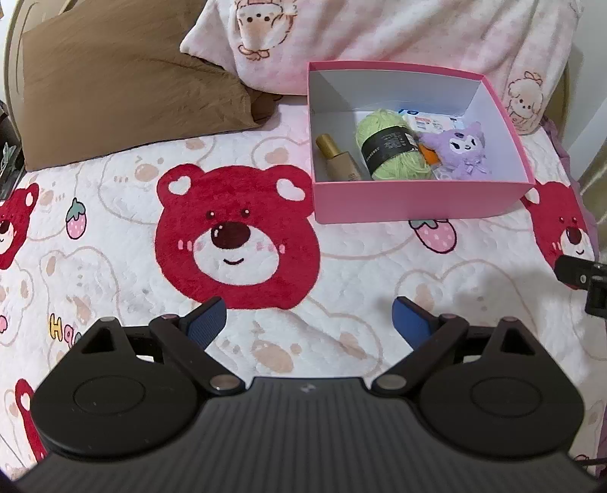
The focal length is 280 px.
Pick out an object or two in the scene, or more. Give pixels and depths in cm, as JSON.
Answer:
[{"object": "brown pillow", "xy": [125, 83], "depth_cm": 34.8}, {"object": "gold-capped bottle", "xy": [335, 157], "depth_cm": 37.3}, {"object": "purple plush toy", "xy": [463, 152], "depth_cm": 33.1}, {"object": "green yarn ball", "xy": [390, 148], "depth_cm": 33.3}, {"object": "pink box", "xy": [409, 201], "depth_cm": 31.5}]

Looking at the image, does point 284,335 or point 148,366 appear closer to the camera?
point 148,366

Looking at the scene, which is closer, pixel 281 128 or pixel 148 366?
pixel 148 366

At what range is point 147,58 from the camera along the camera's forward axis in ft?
1.082

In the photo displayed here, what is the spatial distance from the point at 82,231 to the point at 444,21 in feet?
2.188

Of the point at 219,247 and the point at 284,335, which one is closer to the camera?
the point at 284,335

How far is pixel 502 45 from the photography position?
0.300 m

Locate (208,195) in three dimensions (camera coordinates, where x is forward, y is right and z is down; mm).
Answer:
(391, -142, -60)

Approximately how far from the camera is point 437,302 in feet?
1.079

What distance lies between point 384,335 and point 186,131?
415 mm

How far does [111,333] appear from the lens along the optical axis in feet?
0.248

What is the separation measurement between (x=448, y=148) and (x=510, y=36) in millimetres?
255

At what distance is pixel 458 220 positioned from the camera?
37.3 cm

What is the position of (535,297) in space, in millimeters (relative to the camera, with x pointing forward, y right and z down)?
(316, 340, 90)

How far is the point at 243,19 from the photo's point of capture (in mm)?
300

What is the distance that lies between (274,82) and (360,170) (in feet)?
0.618

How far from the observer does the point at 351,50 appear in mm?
353

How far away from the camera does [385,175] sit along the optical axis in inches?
13.70
